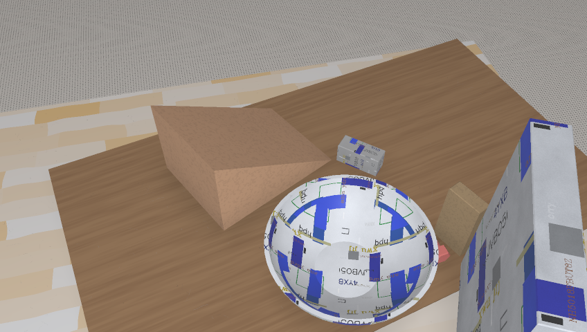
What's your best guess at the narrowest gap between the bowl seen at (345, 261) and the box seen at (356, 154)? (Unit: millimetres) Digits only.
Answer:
62
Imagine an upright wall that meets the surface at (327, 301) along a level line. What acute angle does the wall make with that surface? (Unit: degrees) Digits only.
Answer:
52
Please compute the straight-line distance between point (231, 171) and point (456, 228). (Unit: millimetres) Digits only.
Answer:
265
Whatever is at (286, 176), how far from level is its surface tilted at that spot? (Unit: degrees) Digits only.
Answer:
90
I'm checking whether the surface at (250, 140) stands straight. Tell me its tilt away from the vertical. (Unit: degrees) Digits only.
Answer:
57
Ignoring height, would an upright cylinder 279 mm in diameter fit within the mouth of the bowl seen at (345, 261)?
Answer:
Nope.
